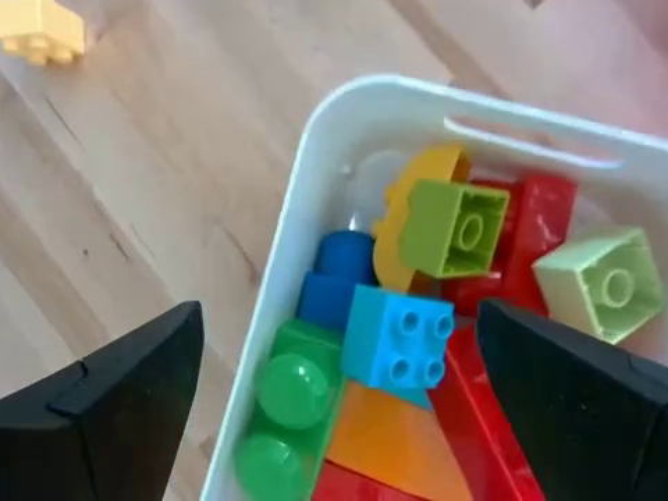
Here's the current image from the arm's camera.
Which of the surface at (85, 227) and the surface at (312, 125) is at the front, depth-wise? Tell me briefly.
Pretty sure it's the surface at (312, 125).

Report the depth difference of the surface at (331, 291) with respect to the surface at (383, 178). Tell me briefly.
Depth difference is -0.03 metres.

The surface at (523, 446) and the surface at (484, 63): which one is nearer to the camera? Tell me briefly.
The nearer one is the surface at (523, 446).

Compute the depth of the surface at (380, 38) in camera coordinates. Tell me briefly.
It's roughly 0.21 metres from the lens.

